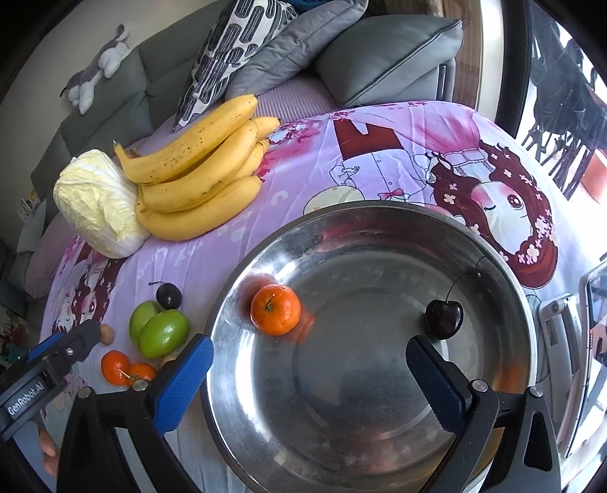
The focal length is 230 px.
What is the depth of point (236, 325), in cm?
17.0
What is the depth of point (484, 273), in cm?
13.5
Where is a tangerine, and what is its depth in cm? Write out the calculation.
Position in the image: (275, 305)
Opposite edges: (250, 306), (300, 314)
Apparent size = sqrt((300 - 250)^2 + (314 - 306)^2) = 51 px
True size: about 3.6 cm
Depth = focal length * true size / apparent size = 230 * 3.6 / 51 = 16.2 cm
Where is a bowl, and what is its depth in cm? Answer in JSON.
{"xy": [321, 408], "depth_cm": 14.2}
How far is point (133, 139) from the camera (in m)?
0.761
